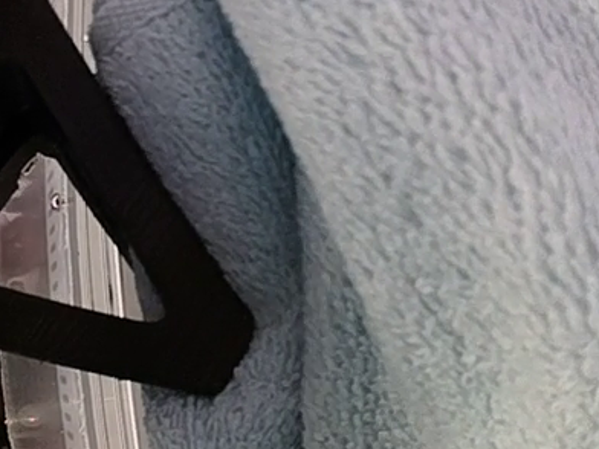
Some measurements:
The camera is separated from pixel column 398, row 313 by 6 centimetres.
Pixel column 123, row 75 has a depth from the camera of 7 centimetres.
Pixel column 356, row 410 lies at roughly 7 centimetres from the camera.
The distance from pixel column 274, row 248 to pixel column 277, row 315 is 1 centimetre.
